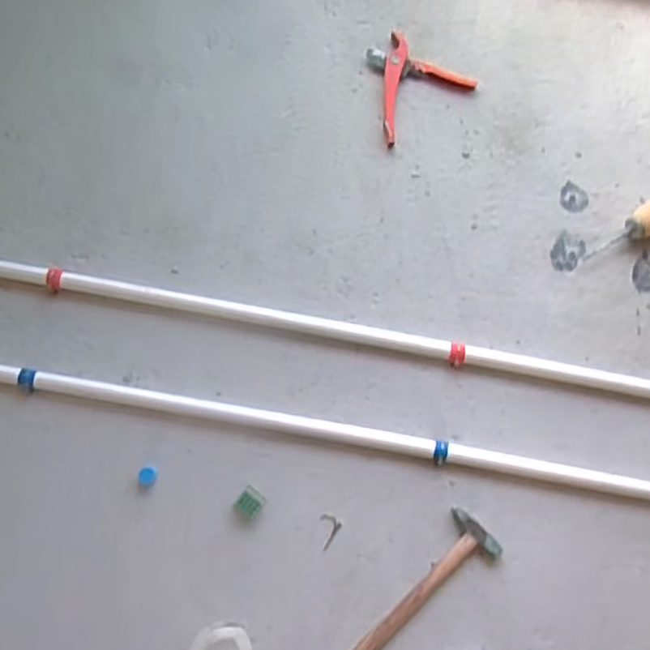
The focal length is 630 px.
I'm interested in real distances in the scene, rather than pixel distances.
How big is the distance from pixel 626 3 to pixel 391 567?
1.13 metres

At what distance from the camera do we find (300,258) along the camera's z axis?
3.552 feet

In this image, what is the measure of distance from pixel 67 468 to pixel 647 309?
3.348ft

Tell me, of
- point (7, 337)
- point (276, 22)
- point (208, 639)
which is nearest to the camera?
point (208, 639)

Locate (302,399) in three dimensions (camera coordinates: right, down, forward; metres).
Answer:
(-0.038, 0.125, 1.055)

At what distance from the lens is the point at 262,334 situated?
1050 millimetres

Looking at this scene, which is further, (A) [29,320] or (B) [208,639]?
(A) [29,320]

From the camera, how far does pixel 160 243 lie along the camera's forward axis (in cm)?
107.8

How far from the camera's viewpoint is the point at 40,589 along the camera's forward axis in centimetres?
100.8

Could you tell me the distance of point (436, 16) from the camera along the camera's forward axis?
3.864 feet

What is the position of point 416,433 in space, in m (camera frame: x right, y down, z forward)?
(0.154, 0.182, 1.052)

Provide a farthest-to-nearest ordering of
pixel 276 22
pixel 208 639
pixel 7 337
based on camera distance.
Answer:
pixel 276 22
pixel 7 337
pixel 208 639

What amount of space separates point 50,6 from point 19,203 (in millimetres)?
388

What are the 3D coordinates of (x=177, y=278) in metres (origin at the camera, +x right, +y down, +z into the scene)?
(-0.252, -0.079, 1.068)

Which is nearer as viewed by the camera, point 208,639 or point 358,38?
point 208,639

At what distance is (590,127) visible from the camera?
1.16 m

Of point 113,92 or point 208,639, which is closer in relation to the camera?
point 208,639

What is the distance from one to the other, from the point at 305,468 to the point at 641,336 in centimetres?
62.5

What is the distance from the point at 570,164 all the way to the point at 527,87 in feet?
0.55

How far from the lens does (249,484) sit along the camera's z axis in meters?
1.01

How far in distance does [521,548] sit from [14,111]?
1150 millimetres

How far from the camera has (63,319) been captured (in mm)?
1053

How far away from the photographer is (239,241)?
108.4 cm
